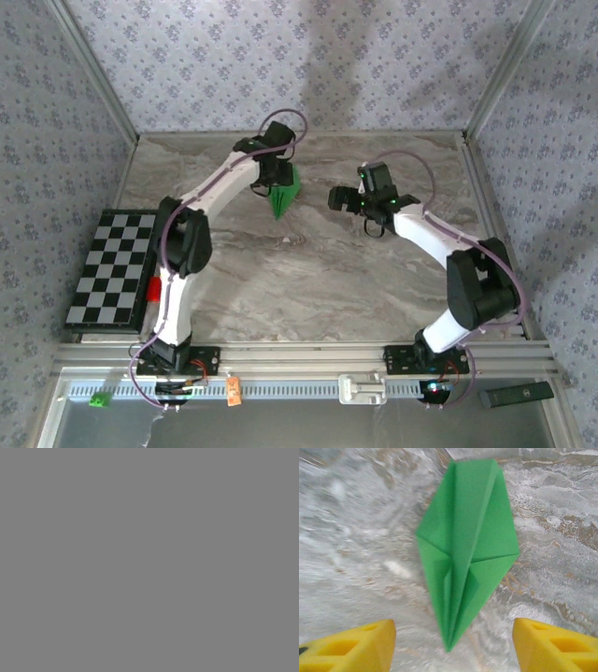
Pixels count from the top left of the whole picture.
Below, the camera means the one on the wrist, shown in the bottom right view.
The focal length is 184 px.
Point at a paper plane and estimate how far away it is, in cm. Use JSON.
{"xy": [467, 546], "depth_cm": 17.2}
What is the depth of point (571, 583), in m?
0.213
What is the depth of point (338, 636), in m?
0.072
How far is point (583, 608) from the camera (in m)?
0.213
